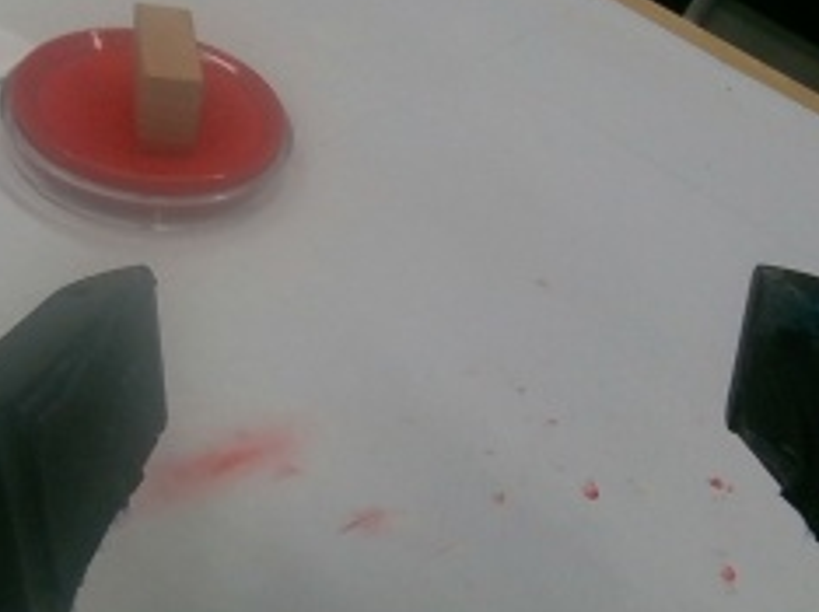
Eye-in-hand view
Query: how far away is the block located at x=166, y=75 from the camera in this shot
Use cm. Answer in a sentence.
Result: The z-distance from the camera to the block located at x=166, y=75 is 18.7 cm.
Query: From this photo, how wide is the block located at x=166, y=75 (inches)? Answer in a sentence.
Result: The real width of the block located at x=166, y=75 is roughly 0.6 in.
